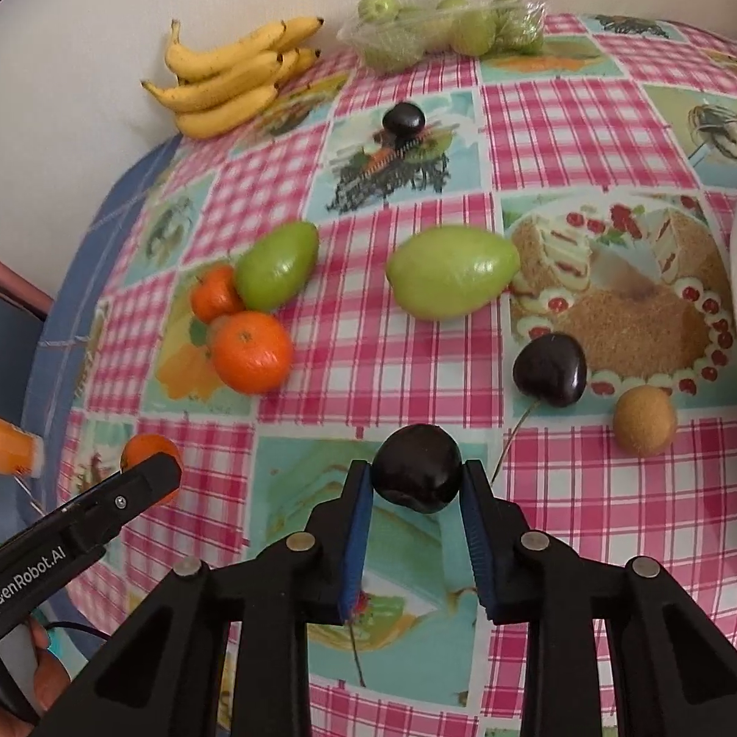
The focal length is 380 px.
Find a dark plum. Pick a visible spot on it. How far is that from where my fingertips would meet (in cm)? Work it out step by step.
Where the fingertips would meet: pixel (414, 478), depth: about 12.9 cm
Dark plum: pixel (415, 472), depth: about 11.4 cm
Forward = object depth - fingertip depth = 11.4 - 12.9 = -1.5 cm
Right of the fingertips: about 0.0 cm
Down from the fingertips: about -0.6 cm
Straight-line distance = sqrt(forward^2 + right^2 + down^2) = sqrt((-1.5)^2 + 0.0^2 + (-0.6)^2) = 1.6 cm
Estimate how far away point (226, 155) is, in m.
0.306
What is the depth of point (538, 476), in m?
0.135
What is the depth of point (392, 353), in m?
0.172
